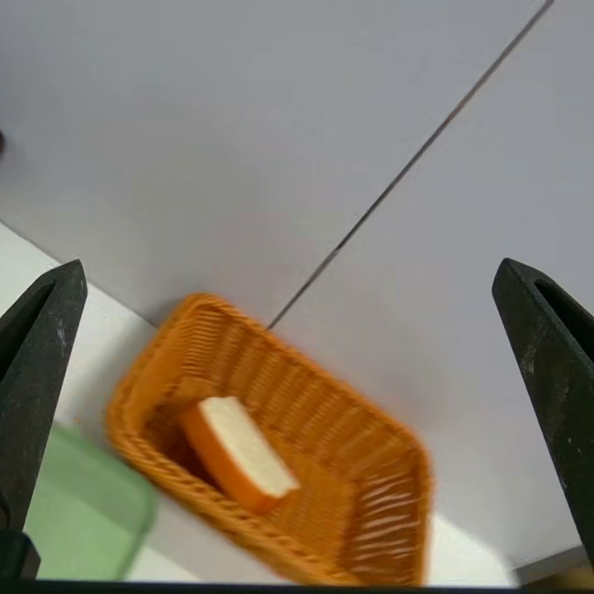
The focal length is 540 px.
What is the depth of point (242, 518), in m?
0.392
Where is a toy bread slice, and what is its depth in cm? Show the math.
Location: (254, 477)
Endpoints: (199, 402), (274, 506)
Size in the image = √((274 - 199)² + (506 - 402)²) = 128 px
Physical size ≈ 9.7 cm
Distance from the camera = focal length × physical size / size in the image = 540 × 9.7 / 128 = 40.9 cm
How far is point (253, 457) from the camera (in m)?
0.435
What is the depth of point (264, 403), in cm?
55.5
